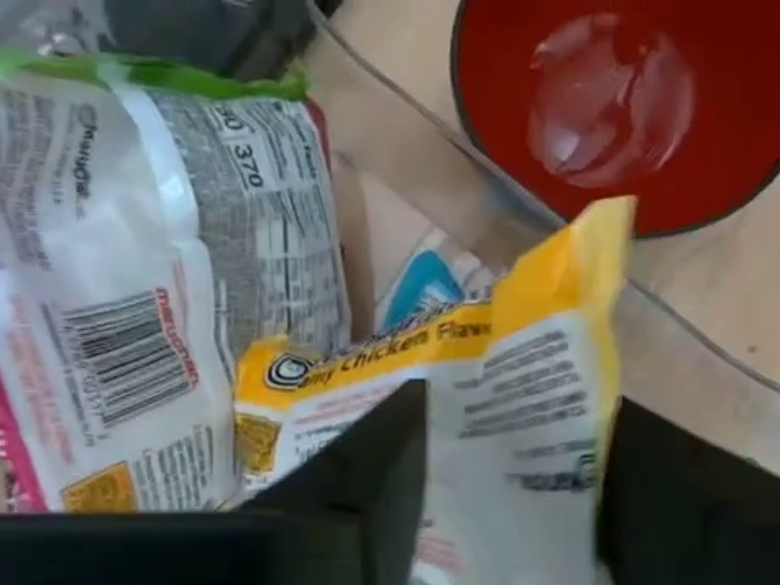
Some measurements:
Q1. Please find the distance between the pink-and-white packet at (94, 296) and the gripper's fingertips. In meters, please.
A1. Roughly 0.093 m

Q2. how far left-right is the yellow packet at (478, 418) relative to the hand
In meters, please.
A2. Left by 0.003 m

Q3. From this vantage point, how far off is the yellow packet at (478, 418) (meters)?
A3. Roughly 0.097 m

